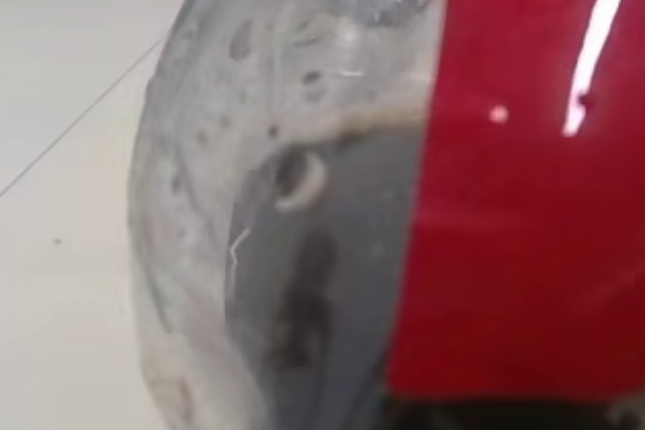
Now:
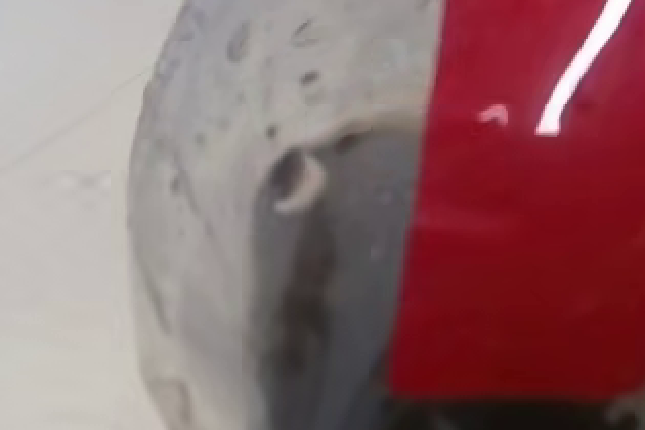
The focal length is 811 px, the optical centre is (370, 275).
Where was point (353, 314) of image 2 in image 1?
moved
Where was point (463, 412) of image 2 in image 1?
on the gripper
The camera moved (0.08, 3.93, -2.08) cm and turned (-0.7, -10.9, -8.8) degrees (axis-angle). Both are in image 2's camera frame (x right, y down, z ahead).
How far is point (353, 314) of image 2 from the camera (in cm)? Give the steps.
Match in image 1: it moved, so can't triangulate
Depth by eye: about 12.0 cm
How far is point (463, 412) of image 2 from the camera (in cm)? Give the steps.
Match in image 1: it moves with the camera, so can't triangulate
Depth by eye: about 10.1 cm
